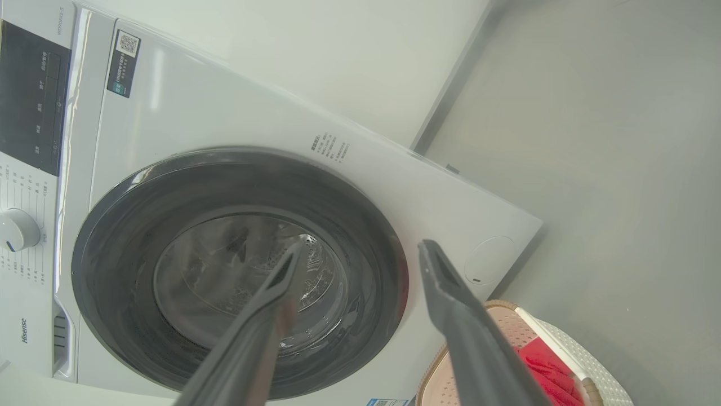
| the spot at pixel (334,83) vs the spot at pixel (395,386) nearer | the spot at pixel (395,386) |
| the spot at pixel (537,215) observed depth | 22.2 inches |
| the spot at pixel (110,168)–the spot at pixel (537,215) distance | 28.0 inches |
| the spot at pixel (418,51) camera range | 34.1 inches |
